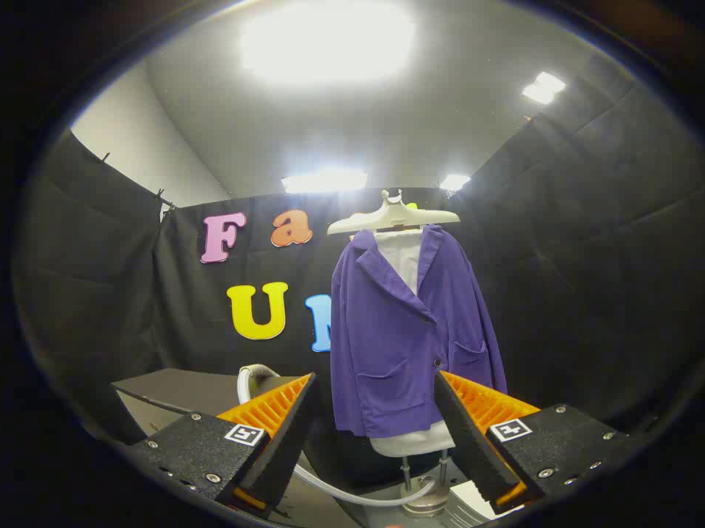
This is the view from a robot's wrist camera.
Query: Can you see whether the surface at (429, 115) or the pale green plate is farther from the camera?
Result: pale green plate not found
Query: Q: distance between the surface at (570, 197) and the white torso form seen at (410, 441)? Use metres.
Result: 1.054
